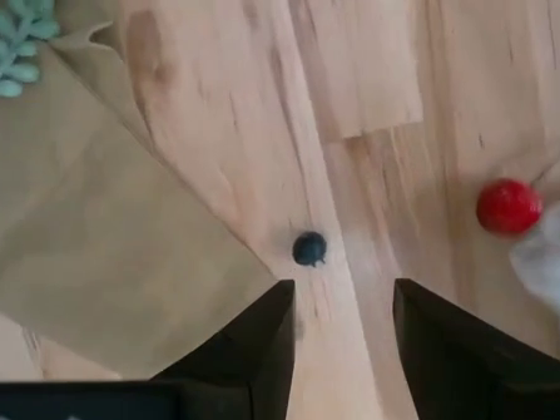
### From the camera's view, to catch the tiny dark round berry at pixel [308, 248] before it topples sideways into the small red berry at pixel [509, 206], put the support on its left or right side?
right

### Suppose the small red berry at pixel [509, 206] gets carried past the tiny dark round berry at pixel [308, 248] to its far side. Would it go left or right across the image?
left

